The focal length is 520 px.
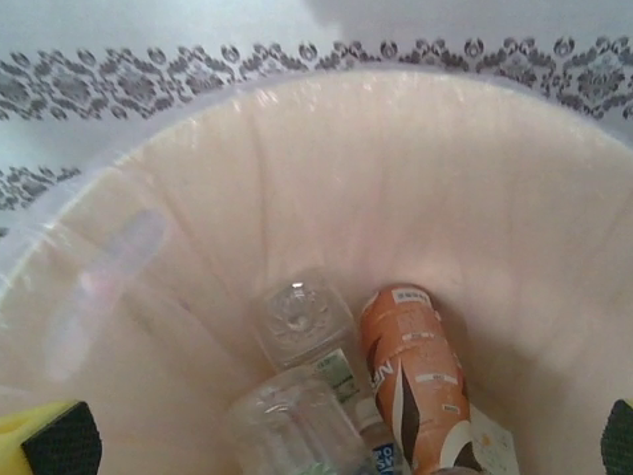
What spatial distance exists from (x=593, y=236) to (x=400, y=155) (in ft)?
0.33

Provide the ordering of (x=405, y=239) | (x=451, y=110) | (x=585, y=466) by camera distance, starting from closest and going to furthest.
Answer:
(x=451, y=110) < (x=585, y=466) < (x=405, y=239)

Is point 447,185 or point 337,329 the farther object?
point 337,329

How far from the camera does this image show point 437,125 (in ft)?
0.82

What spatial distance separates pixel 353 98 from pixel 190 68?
0.21 metres

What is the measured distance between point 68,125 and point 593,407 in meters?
0.47

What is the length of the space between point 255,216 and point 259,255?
3.1cm

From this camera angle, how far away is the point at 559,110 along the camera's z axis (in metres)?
0.21

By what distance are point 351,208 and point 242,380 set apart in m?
0.14

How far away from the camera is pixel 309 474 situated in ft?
0.88

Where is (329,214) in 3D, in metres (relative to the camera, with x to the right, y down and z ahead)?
(0.008, -0.014, 0.307)

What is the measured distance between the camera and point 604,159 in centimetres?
20.0

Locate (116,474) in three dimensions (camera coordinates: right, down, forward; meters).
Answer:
(-0.092, 0.109, 0.247)

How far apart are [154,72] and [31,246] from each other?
24.9 cm

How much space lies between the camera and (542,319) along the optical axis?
29.0 centimetres

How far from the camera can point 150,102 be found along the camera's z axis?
17.57 inches

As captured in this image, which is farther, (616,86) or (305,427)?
(616,86)

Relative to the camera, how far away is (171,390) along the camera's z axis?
293 millimetres

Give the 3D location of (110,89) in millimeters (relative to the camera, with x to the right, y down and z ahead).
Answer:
(-171, -123, 441)

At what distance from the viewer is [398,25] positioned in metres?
0.35

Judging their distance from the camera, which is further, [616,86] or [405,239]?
[616,86]

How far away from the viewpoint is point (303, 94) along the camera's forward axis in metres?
0.25

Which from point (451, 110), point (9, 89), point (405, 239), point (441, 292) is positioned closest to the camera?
point (451, 110)
